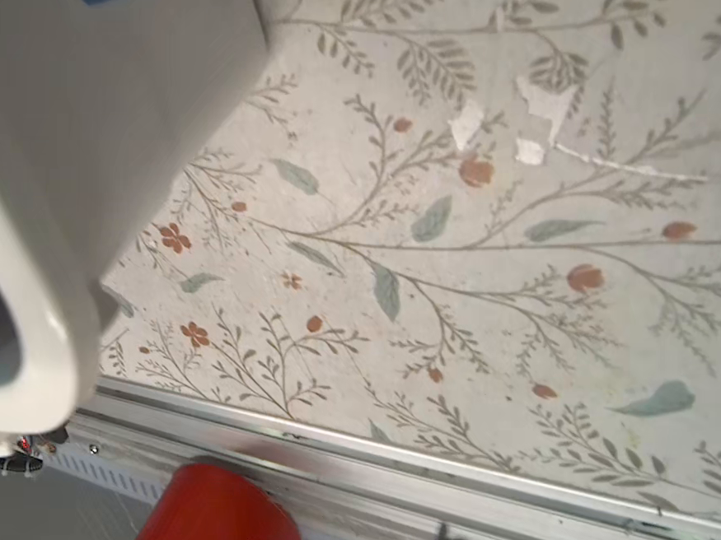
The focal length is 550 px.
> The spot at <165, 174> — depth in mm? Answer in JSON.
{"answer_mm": 142}
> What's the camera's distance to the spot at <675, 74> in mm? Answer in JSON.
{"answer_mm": 212}
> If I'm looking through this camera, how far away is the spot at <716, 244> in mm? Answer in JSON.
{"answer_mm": 237}
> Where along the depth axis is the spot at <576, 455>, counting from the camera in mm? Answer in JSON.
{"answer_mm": 299}
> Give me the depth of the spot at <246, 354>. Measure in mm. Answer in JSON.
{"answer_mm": 324}
